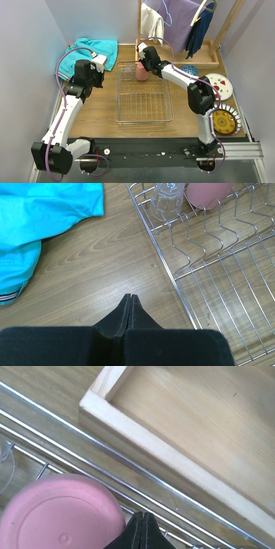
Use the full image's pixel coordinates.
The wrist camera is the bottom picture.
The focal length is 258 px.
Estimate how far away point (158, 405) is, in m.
0.261
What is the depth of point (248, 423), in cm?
29.2
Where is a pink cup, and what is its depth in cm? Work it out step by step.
Location: (59, 516)
Endpoints: (0, 518), (124, 516)
Apparent span = sqrt((124 - 0)**2 + (518 - 516)**2) = 124 px
Physical span ~ 5.3 cm
Depth = focal length * physical span / apparent span = 258 * 5.3 / 124 = 11.0 cm
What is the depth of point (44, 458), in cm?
23.4
